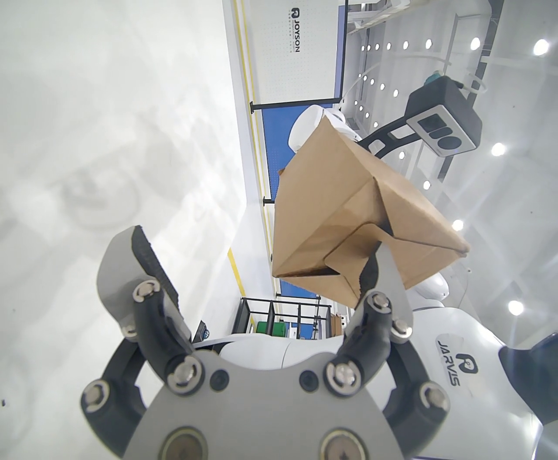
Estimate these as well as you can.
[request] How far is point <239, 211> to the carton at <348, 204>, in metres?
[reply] 0.57 metres
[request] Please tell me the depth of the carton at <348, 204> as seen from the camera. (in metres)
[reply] 0.10 metres
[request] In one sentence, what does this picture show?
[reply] A robot gripper's view of a brown paper package in a large, brightly lit indoor space.
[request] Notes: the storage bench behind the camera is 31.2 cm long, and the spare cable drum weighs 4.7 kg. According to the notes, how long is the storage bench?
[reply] 31.2 cm
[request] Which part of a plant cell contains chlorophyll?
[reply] Chlorophyll is found in the chloroplasts.
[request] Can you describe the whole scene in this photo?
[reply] A grey and black two-fingered gripper is in the foreground, with a brown paper package near its right finger. Behind it is a bright indoor space, seen tilted, with rows of ceiling lights, a pale floor, and blue and white panels. White robot parts are visible on the right, one of them marked JARVIS.
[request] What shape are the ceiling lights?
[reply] The ceiling lights look round.
